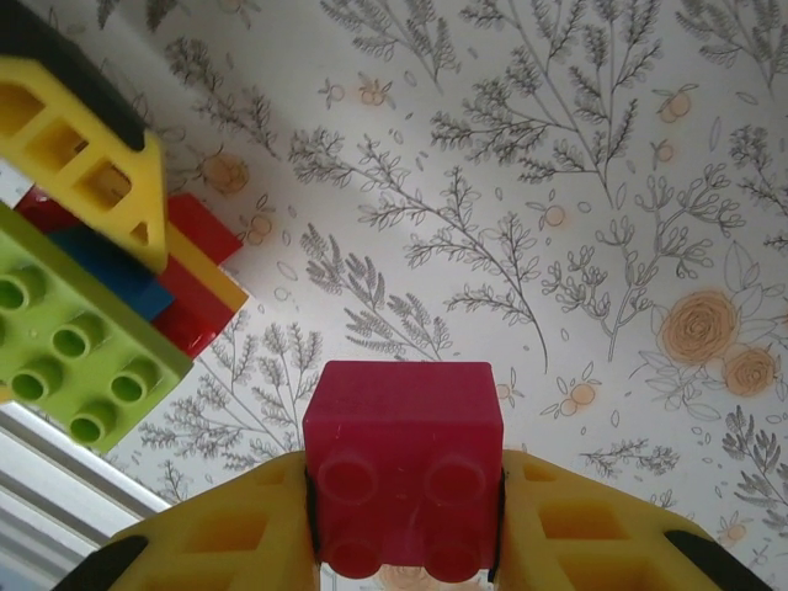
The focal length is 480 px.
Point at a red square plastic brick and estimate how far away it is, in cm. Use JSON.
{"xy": [403, 436], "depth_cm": 7.5}
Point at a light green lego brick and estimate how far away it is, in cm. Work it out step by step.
Location: (80, 357)
Opposite edges: (10, 387), (99, 282)
Apparent size = sqrt((99 - 10)^2 + (387 - 282)^2) = 138 px
Real size ≈ 3.0 cm
Distance = focal length * real size / apparent size = 480 * 3.0 / 138 = 10.4 cm
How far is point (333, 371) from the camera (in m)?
0.089
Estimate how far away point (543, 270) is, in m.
0.224
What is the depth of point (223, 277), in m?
0.162
